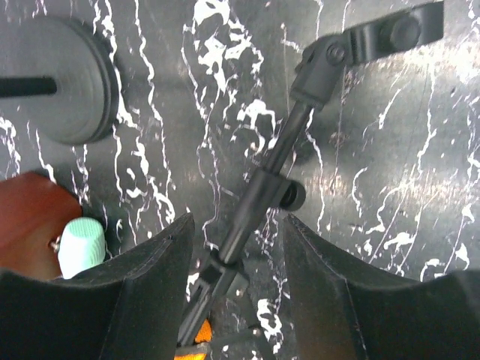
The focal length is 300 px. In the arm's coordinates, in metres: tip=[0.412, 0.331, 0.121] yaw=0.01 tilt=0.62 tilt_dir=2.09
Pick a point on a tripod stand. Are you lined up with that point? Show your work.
Tripod stand: at (400, 31)
Spot straight below the gripper: (254, 200)
Gap right in the image ≈ 0.068 m
Gap up in the image ≈ 0.092 m
Image right, in the arm's axes = (cos(yaw), sin(yaw)) = (cos(0.01), sin(0.01)) = (1.000, 0.010)
Image up, in the arm's axes = (-sin(yaw), cos(yaw)) = (-0.010, 1.000)
Move = gap right * image right + gap up * image up = 0.068 * (1.000, 0.010) + 0.092 * (-0.010, 1.000) = (0.067, 0.093) m
Goal = tip + move = (0.412, 0.331) + (0.067, 0.093) = (0.479, 0.424) m
Length of the move = sqrt(0.067^2 + 0.093^2) = 0.115 m
Lined up (within 0.02 m)? 0.115 >= 0.02, so no
